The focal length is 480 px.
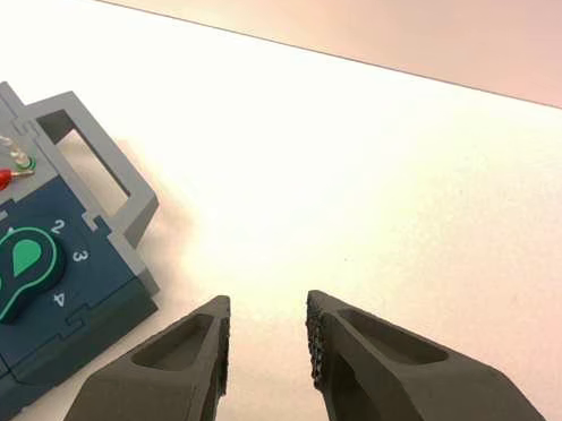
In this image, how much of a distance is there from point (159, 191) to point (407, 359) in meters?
0.38

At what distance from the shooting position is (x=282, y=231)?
0.44 metres

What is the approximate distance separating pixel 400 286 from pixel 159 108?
0.29 meters

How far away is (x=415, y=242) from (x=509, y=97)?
20.2 centimetres

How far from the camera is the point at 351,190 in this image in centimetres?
46.8

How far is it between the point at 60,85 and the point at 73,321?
0.906ft

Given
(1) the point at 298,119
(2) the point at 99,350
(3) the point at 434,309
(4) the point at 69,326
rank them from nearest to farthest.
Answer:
1. (4) the point at 69,326
2. (2) the point at 99,350
3. (3) the point at 434,309
4. (1) the point at 298,119

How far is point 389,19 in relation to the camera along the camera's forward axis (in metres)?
0.47

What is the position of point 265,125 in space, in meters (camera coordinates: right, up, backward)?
(-0.017, 0.085, -0.485)

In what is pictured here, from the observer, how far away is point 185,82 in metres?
0.49

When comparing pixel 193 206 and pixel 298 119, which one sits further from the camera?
pixel 298 119

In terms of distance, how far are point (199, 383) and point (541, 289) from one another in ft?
1.47

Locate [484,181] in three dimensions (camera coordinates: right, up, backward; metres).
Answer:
(0.196, 0.028, -0.486)

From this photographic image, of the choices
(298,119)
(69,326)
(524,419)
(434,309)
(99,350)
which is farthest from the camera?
(298,119)

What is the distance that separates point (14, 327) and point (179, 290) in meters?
0.14

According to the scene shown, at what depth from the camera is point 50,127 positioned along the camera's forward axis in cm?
37.9

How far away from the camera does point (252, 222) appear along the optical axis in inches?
17.49

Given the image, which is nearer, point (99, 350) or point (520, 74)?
point (99, 350)

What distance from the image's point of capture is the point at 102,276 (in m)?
0.32

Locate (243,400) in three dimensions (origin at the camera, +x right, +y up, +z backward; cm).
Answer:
(-3.1, -15.5, -38.6)

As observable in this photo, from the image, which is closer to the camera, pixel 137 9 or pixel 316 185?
pixel 316 185

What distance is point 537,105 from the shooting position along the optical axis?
1.731ft

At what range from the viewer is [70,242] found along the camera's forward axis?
330 millimetres
